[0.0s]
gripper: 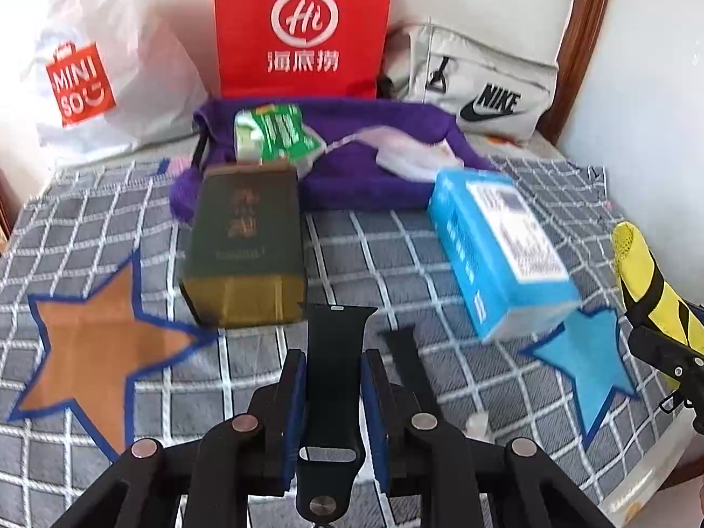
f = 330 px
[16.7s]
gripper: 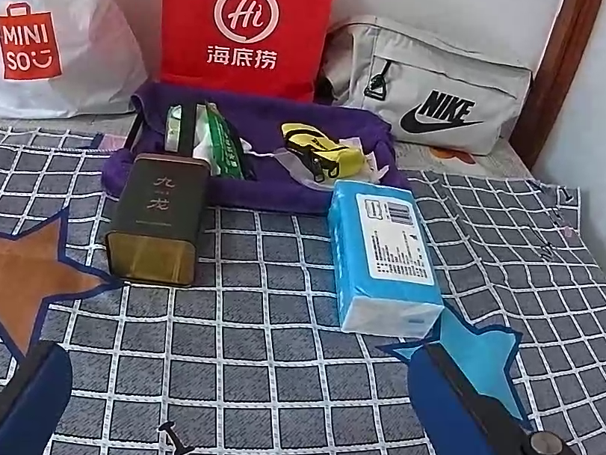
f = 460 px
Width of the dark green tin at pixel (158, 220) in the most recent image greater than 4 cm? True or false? True.
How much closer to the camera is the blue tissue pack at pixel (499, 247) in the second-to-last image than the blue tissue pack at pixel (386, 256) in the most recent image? 16.8 cm.
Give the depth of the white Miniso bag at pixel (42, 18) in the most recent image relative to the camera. 46.8 cm.
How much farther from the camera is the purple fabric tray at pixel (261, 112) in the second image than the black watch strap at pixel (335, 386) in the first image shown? 52.7 cm.
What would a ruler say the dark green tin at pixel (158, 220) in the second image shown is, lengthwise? 13.2 cm.
